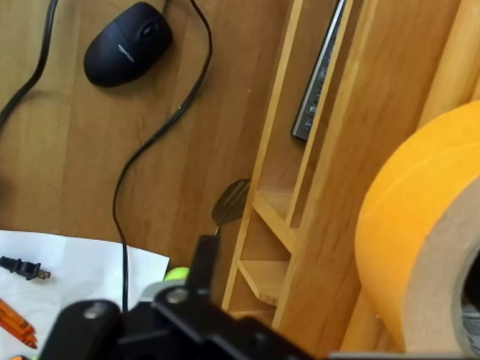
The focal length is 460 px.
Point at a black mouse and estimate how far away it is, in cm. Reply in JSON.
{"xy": [131, 43], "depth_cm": 48.8}
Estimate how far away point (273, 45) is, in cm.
57.6
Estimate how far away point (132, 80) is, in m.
0.519
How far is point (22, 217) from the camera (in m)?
0.548
